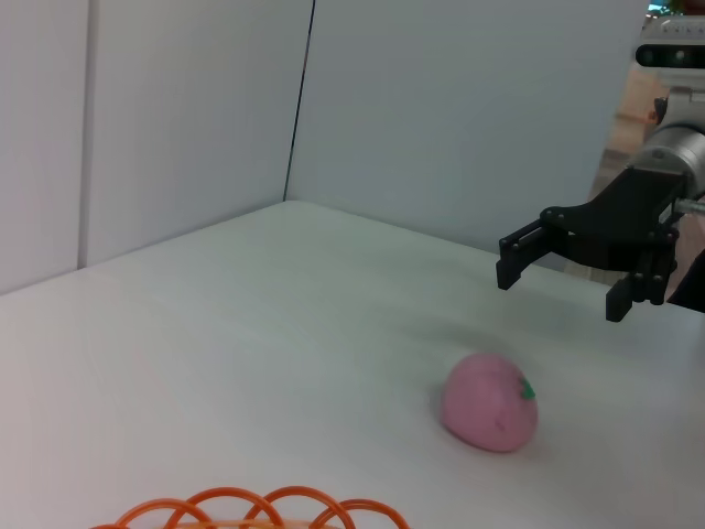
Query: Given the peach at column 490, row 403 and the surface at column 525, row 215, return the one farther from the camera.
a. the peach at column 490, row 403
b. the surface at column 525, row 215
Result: b. the surface at column 525, row 215
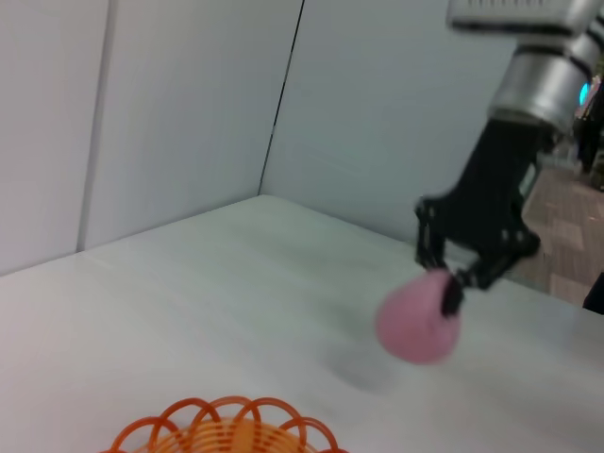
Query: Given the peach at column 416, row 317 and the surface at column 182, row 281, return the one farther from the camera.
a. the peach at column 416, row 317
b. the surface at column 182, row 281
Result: b. the surface at column 182, row 281
